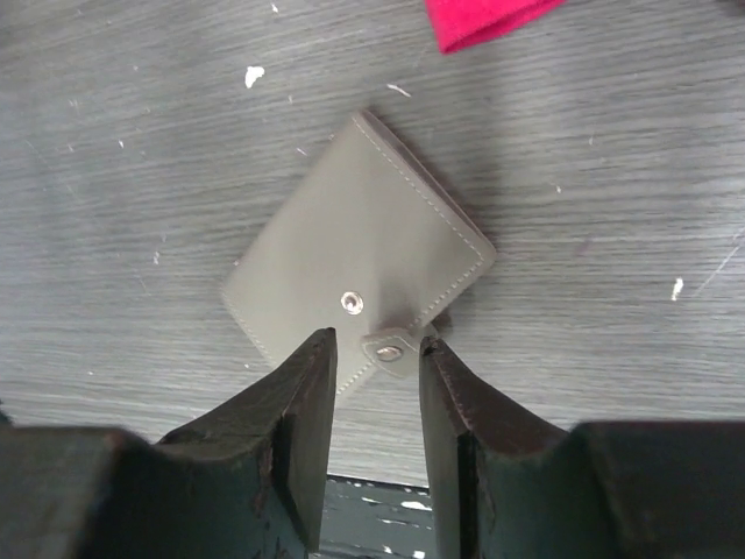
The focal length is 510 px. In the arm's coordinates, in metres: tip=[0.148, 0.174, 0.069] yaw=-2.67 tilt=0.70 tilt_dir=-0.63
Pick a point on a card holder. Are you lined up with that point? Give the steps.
Card holder: at (369, 250)
Where the gripper would land if lowered vertically: (415, 309)
Gap right in the image ≈ -0.019 m
Gap up in the image ≈ 0.020 m
Image right, in the arm's axes = (cos(yaw), sin(yaw)) = (cos(-2.67), sin(-2.67)) = (-0.891, -0.454)
Image up, in the arm's axes = (-sin(yaw), cos(yaw)) = (0.454, -0.891)
Move = gap right × image right + gap up × image up = -0.019 × (-0.891, -0.454) + 0.020 × (0.454, -0.891) = (0.026, -0.009) m
Target = tip + move = (0.148, 0.174) + (0.026, -0.009) = (0.174, 0.165) m
Distance to move = √(0.026² + (-0.009)²) = 0.028 m
Lined up (within 0.02 m)? 0.028 ≥ 0.02, so no
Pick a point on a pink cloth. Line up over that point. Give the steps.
Pink cloth: at (483, 23)
Where the gripper would land if lowered vertically: (415, 309)
Gap right in the image ≈ 0.020 m
Gap up in the image ≈ 0.095 m
Image right, in the arm's axes = (cos(yaw), sin(yaw)) = (cos(-2.67), sin(-2.67)) = (-0.891, -0.454)
Image up, in the arm's axes = (-sin(yaw), cos(yaw)) = (0.454, -0.891)
Move = gap right × image right + gap up × image up = 0.020 × (-0.891, -0.454) + 0.095 × (0.454, -0.891) = (0.025, -0.094) m
Target = tip + move = (0.148, 0.174) + (0.025, -0.094) = (0.173, 0.080) m
Distance to move = √(0.025² + (-0.094)²) = 0.097 m
Lined up before the move (within 0.02 m)? 0.097 ≥ 0.02, so no
